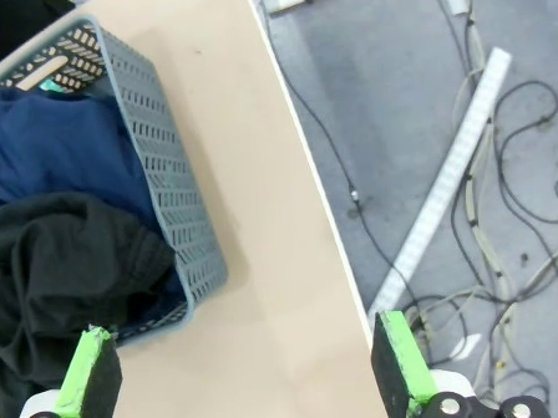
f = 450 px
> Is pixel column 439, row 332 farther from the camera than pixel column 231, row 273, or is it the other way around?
Pixel column 439, row 332
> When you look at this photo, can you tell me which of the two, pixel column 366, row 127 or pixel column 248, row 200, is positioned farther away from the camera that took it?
Pixel column 366, row 127
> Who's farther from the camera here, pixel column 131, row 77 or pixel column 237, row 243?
Pixel column 237, row 243
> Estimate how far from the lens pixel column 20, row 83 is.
About 0.434 metres
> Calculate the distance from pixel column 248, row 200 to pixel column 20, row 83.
About 0.288 metres
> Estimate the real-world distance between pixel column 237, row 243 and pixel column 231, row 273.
About 0.033 metres
